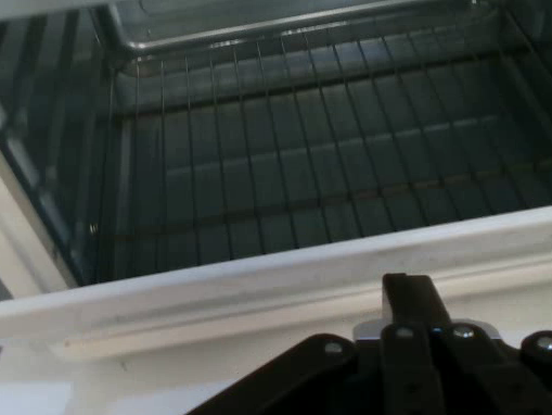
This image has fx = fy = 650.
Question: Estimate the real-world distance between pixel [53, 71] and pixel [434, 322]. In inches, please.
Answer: About 14.7 inches.

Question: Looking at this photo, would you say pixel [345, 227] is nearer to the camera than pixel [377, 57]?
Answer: Yes.

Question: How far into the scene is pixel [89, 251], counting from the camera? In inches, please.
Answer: About 17.8 inches.

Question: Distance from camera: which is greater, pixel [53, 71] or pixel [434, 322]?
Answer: Pixel [53, 71].

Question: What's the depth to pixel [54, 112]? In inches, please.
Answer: About 17.1 inches.

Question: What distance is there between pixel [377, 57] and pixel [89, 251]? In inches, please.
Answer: About 12.6 inches.

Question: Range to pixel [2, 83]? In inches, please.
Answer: About 14.0 inches.

